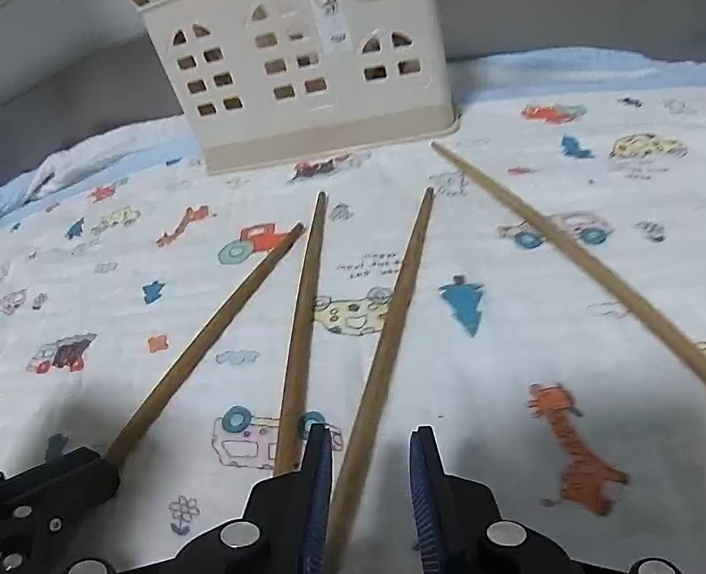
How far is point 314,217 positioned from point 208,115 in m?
0.13

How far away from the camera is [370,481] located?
6.28 inches

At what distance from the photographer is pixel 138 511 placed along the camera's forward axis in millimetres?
170

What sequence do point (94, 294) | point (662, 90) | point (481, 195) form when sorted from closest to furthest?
1. point (481, 195)
2. point (94, 294)
3. point (662, 90)

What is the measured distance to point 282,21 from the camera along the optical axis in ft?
0.92

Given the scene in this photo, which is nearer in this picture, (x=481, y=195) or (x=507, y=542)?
(x=507, y=542)

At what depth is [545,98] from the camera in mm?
346

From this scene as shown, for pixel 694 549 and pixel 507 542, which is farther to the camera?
pixel 694 549

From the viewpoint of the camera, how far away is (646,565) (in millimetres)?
63

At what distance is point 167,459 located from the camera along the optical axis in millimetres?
187

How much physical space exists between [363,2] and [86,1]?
12.47 inches

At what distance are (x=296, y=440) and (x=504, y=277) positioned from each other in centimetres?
11.4

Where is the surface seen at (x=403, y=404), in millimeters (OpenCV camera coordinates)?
(18, 43, 180)

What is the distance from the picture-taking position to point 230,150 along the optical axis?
0.36 meters

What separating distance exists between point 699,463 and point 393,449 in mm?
108

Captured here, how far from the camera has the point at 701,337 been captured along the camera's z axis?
164mm

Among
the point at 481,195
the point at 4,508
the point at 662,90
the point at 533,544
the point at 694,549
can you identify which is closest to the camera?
the point at 533,544

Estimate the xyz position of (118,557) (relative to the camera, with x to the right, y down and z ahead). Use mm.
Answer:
(-91, 102, 156)

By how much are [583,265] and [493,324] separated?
0.05 m

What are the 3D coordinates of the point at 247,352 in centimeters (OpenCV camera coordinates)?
(-4.7, 2.9, 22.1)

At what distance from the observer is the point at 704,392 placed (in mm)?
148

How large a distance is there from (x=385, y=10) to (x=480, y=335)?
0.679 feet

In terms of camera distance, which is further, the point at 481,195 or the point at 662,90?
the point at 662,90
